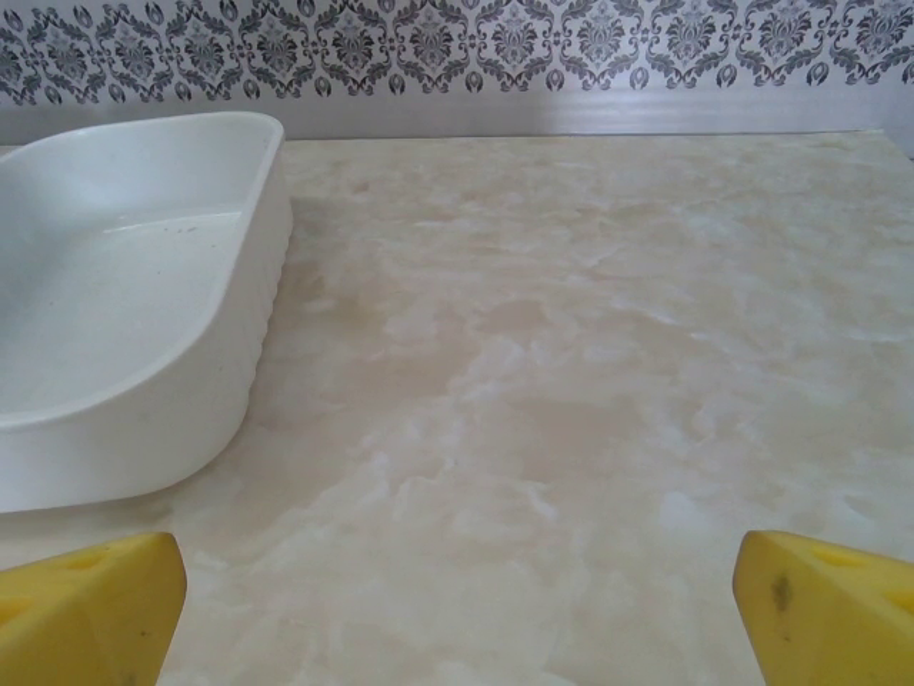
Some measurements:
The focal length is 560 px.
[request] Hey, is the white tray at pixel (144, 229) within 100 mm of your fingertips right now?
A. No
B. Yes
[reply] A
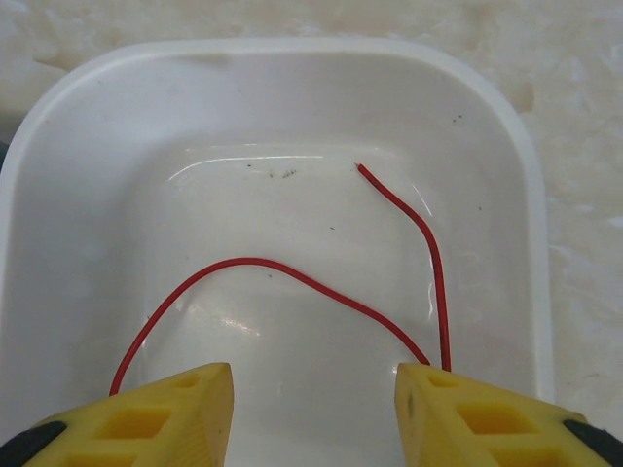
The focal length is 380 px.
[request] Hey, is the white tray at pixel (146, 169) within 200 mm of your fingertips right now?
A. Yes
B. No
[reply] A
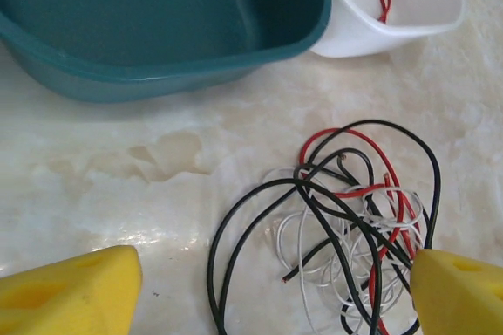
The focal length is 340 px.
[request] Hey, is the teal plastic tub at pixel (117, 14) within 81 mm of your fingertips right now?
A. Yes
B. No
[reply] B
